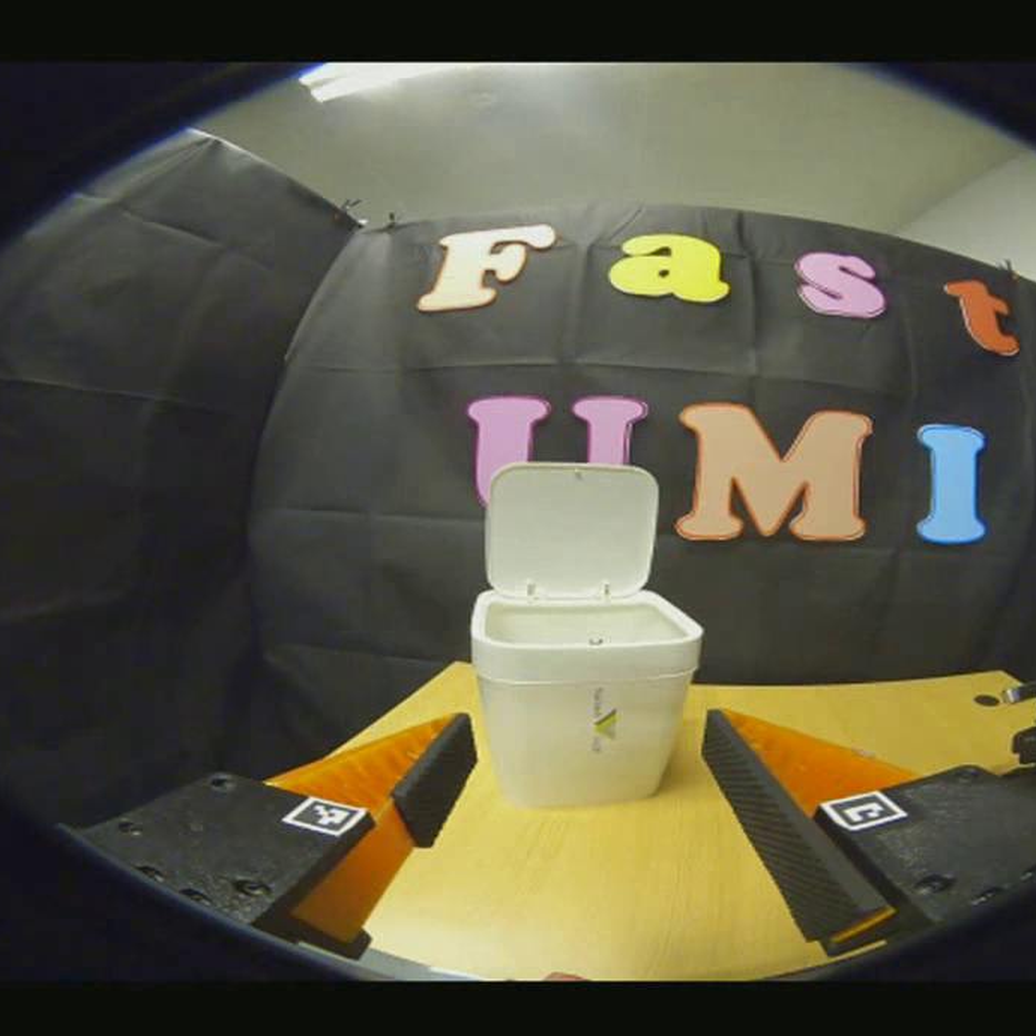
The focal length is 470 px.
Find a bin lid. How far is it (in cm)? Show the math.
Location: (569, 509)
Opposite edges: (485, 530), (655, 530)
Size in the image = 655 - 485 = 170 px
Real size: about 19.1 cm
Depth = focal length * real size / size in the image = 470 * 19.1 / 170 = 52.8 cm
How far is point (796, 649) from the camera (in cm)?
79.0
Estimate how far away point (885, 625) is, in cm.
75.4
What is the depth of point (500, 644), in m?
0.368
